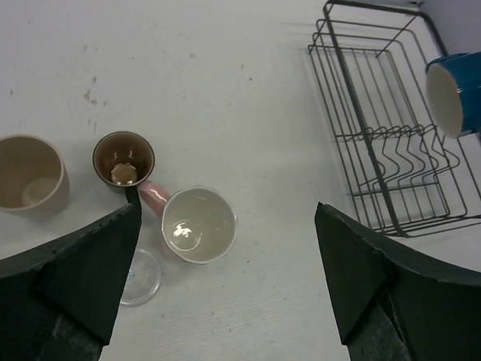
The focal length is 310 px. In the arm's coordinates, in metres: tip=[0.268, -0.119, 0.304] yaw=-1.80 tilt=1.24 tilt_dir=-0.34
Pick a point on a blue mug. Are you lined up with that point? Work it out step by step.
Blue mug: at (459, 78)
Going straight down, the gripper lands at: (165, 269)
Offset right in the image ≈ 0.241 m
Offset up in the image ≈ 0.163 m
Image right, in the arm's axes = (cos(yaw), sin(yaw)) = (cos(-1.80), sin(-1.80)) = (-0.227, -0.974)
Image up, in the arm's axes = (-sin(yaw), cos(yaw)) = (0.974, -0.227)
Move = offset right × image right + offset up × image up = 0.241 × (-0.227, -0.974) + 0.163 × (0.974, -0.227) = (0.104, -0.272) m
Target = tip + move = (0.268, -0.119) + (0.104, -0.272) = (0.372, -0.391) m
Distance to move = √(0.104² + (-0.272)²) = 0.291 m
Lined up (within 0.02 m)? 0.291 ≥ 0.02, so no
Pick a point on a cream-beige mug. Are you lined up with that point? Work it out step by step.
Cream-beige mug: at (25, 181)
Going straight down, the gripper lands at: (165, 269)
Offset right in the image ≈ -0.177 m
Offset up in the image ≈ 0.096 m
Image right, in the arm's axes = (cos(yaw), sin(yaw)) = (cos(-1.80), sin(-1.80)) = (-0.227, -0.974)
Image up, in the arm's axes = (-sin(yaw), cos(yaw)) = (0.974, -0.227)
Move = offset right × image right + offset up × image up = -0.177 × (-0.227, -0.974) + 0.096 × (0.974, -0.227) = (0.134, 0.151) m
Target = tip + move = (0.268, -0.119) + (0.134, 0.151) = (0.402, 0.032) m
Distance to move = √(0.134² + 0.151²) = 0.202 m
Lined up (within 0.02 m)? 0.202 ≥ 0.02, so no
